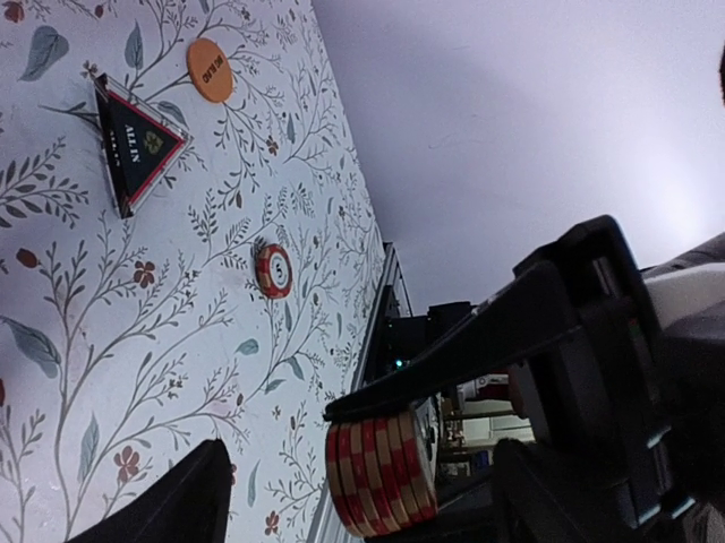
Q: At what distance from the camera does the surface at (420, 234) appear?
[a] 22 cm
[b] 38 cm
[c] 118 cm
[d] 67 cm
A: d
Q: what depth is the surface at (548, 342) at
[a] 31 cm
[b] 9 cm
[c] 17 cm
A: b
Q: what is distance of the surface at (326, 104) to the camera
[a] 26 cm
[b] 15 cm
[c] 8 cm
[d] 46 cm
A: d
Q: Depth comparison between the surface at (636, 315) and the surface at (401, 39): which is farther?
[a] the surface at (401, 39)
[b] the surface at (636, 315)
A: a
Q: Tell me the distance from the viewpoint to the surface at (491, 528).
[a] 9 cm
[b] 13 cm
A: a
